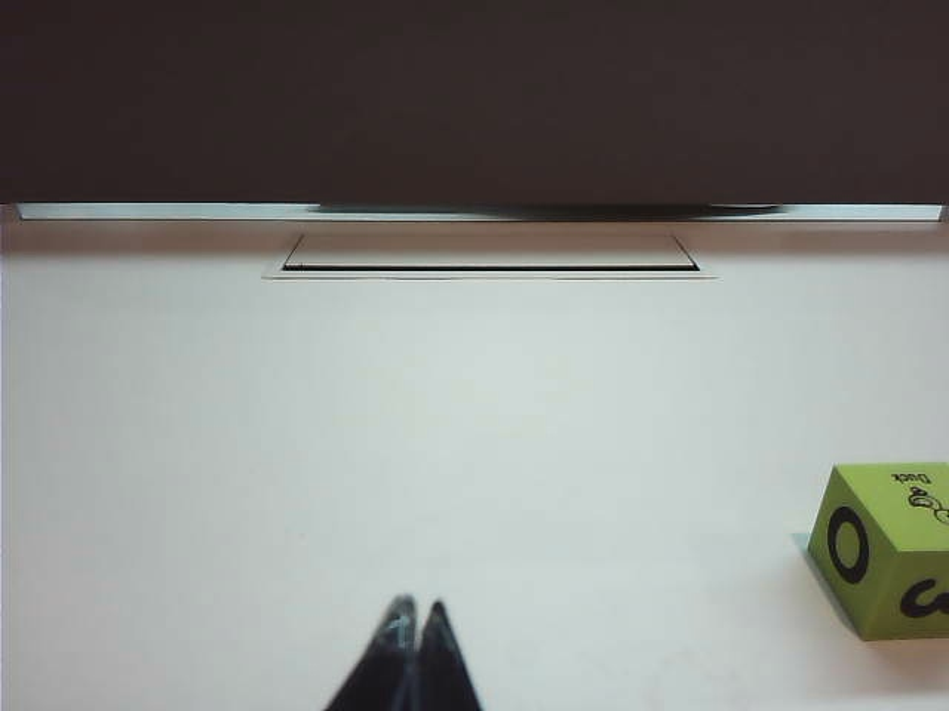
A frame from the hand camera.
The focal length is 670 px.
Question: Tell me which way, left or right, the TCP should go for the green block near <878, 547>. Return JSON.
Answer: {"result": "right"}

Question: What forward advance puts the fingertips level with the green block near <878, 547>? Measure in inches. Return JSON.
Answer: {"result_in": 5.1}

